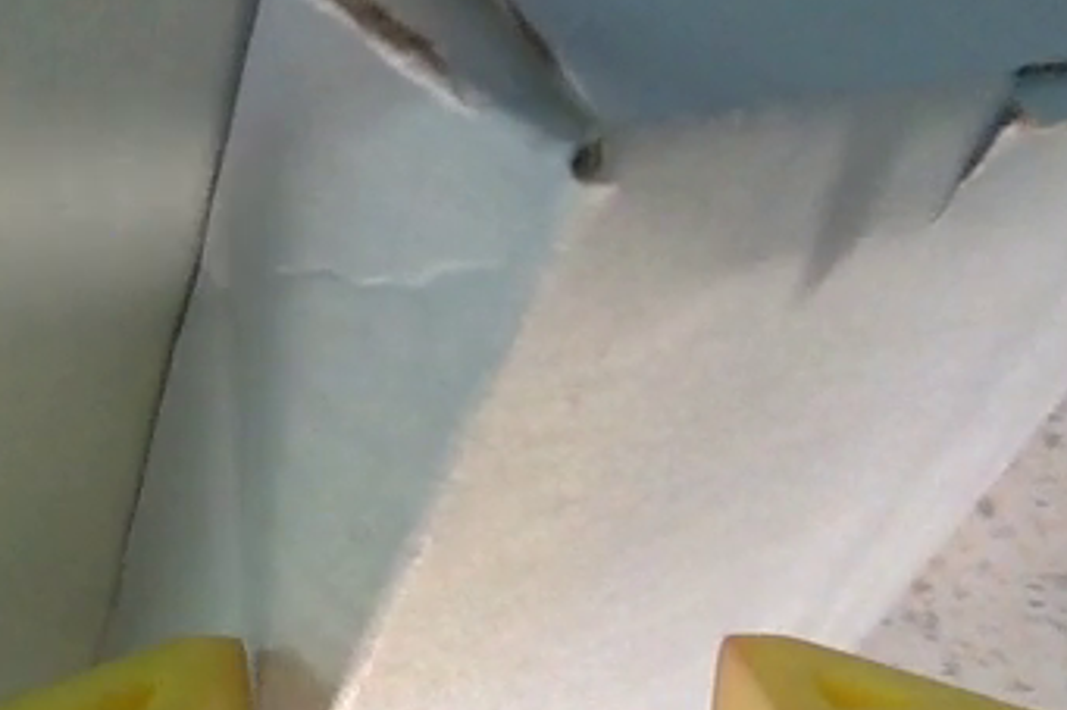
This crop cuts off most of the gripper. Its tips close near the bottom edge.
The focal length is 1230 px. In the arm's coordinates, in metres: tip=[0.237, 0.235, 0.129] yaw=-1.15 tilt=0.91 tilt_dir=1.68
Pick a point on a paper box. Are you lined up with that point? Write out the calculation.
Paper box: pixel (711, 395)
Going straight down, the gripper lands at: (482, 705)
Gap right in the picture ≈ 0.010 m
Gap up in the picture ≈ 0.024 m
Picture right, in the arm's axes = (cos(yaw), sin(yaw)) = (cos(-1.15), sin(-1.15)) = (0.408, -0.913)
Picture up, in the arm's axes = (-sin(yaw), cos(yaw)) = (0.913, 0.408)
Move = gap right * picture right + gap up * picture up = 0.010 * (0.408, -0.913) + 0.024 * (0.913, 0.408) = (0.026, 0.001) m
New position = tip + move = (0.237, 0.235) + (0.026, 0.001) = (0.263, 0.236) m
Length of the move = sqrt(0.026^2 + 0.001^2) = 0.026 m
Lined up (within 0.02 m)? 0.026 >= 0.02, so no
